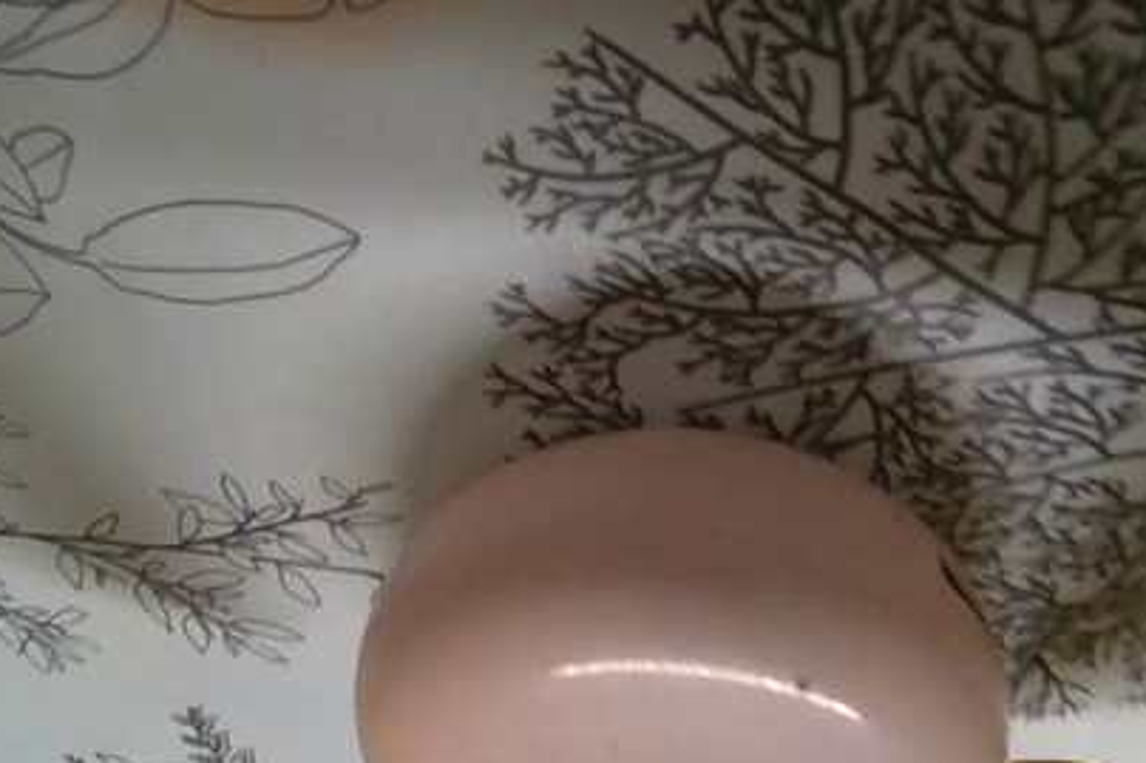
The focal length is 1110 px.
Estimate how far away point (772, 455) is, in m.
0.08
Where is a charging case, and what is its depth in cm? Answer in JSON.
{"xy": [682, 687], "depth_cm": 7.1}
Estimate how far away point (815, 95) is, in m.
0.07
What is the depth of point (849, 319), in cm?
7.6
